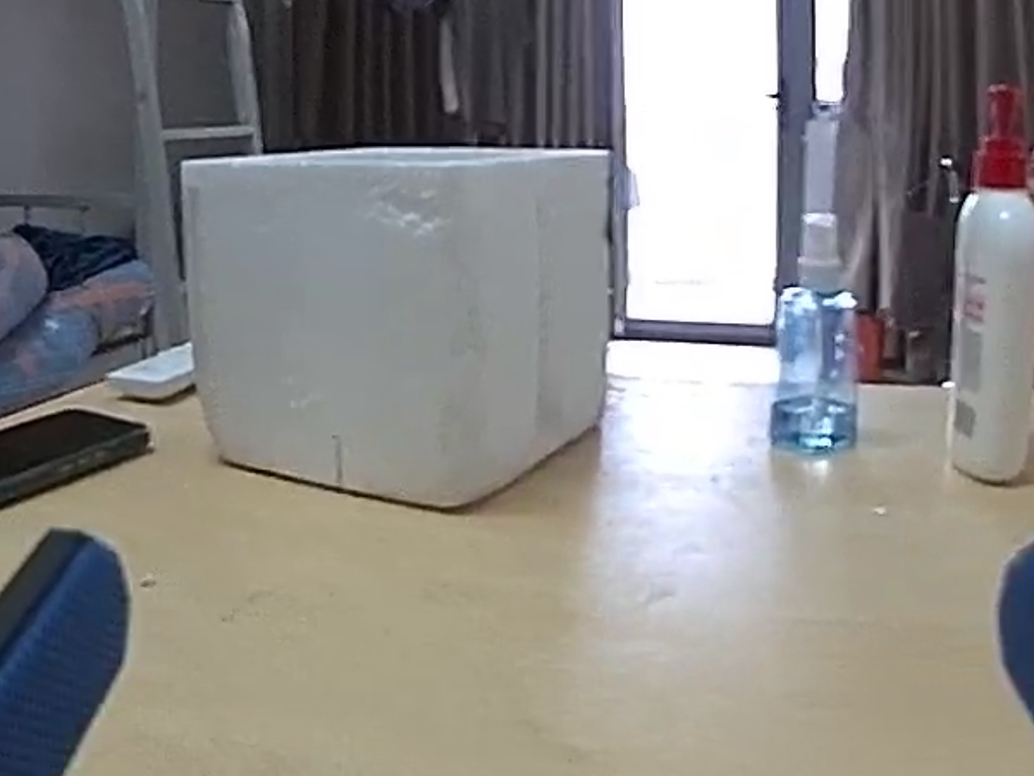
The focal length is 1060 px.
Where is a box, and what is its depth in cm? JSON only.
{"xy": [391, 312], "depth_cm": 47.8}
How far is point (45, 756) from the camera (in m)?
0.085
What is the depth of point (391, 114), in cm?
420.5
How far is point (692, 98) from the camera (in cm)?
407.2
